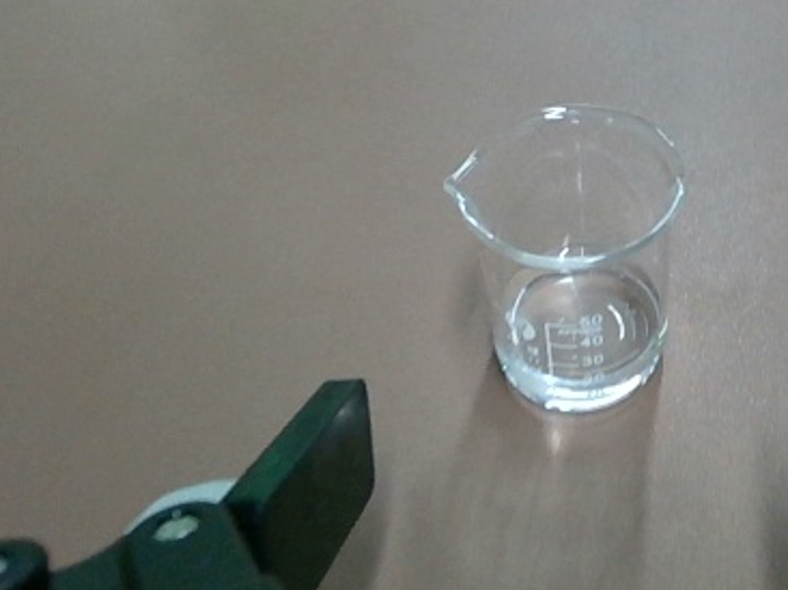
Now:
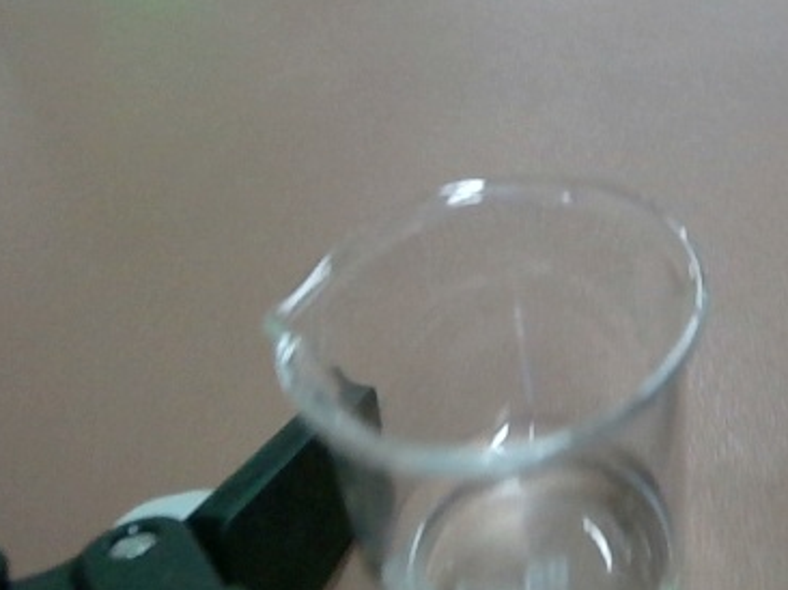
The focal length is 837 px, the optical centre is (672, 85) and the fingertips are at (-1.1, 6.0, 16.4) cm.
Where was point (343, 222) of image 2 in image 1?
[440, 101]
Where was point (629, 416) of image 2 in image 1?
[640, 247]
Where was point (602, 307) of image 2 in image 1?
[627, 176]
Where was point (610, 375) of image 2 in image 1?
[629, 220]
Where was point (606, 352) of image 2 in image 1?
[628, 205]
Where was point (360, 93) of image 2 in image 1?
out of view
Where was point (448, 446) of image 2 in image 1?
[535, 253]
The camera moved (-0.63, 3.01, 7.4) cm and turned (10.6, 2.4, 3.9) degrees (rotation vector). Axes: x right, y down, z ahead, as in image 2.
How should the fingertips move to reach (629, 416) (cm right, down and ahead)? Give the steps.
Match in image 1: (640, 247)
Lens distortion: small, but the shift is too small to rely on once the turn is undone
Estimated depth ≈ 14.9 cm
Right of the camera = (x − centre x) × depth ÷ focal length = (629 − 672) × 14.9 ÷ 837 = -0.8 cm
Down from the camera = (y − centre y) × depth ÷ focal length = (416 − 85) × 14.9 ÷ 837 = 5.9 cm
Offset = (right, down, depth) − fingertips = (-0.8, 5.9, 14.9) − (-1.1, 6.0, 16.4) = (0.3, -0.1, -1.5) cm
Is that point where the fingertips would close? yes
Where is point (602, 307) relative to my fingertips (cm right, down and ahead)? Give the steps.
Match in image 1: (627, 176)
Lens distortion: small
Corrected for the turn = (627, 176) rotated by (-10.6, -2.4, -3.9) degrees = (601, 342)
Disparity in y = 342 − 307 = 35 px
Pixels from centre = 342 − 85 = 257 px
Depth = (focal length × move down − pixels from centre × move ahead) ÷ disparity = (837 × 3.01 − 257 × 7.4) ÷ 35 = (2519.37 − 1901.8) ÷ 35 = 617.57 ÷ 35 = 17.6 cm
Right of the camera = (x − centre x) × depth ÷ focal length = (602 − 672) × 17.6 ÷ 837 = -1.5 cm
Down from the camera = (y − centre y) × depth ÷ focal length = (307 − 85) × 17.6 ÷ 837 = 4.7 cm
Offset = (right, down, depth) − fingertips = (-1.5, 4.7, 17.6) − (-1.1, 6.0, 16.4) = (-0.4, -1.3, 1.2) cm
Is that point where the fingertips would close? maybe
